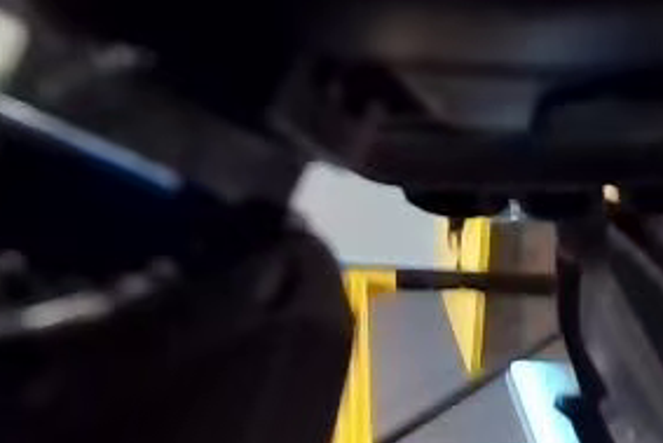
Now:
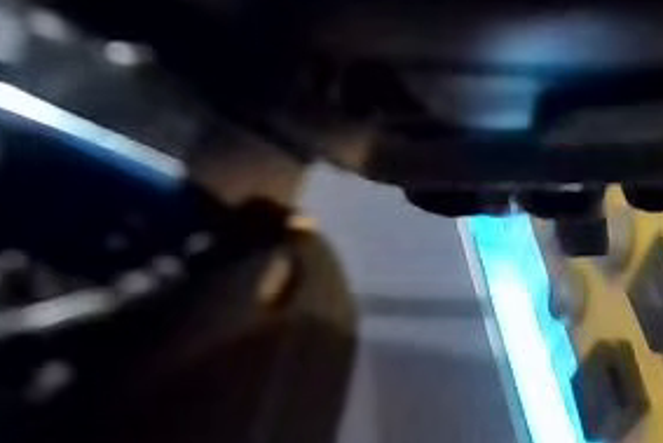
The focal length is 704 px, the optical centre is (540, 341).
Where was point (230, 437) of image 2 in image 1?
on the gripper
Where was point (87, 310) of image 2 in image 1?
on the gripper
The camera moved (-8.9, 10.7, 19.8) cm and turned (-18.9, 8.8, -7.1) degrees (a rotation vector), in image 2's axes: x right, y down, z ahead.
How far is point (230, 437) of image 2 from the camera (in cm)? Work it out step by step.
In image 1: it moves with the camera, so can't triangulate
Depth: about 6.0 cm
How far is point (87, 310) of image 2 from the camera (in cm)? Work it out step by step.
In image 1: it moves with the camera, so can't triangulate
Depth: about 4.8 cm
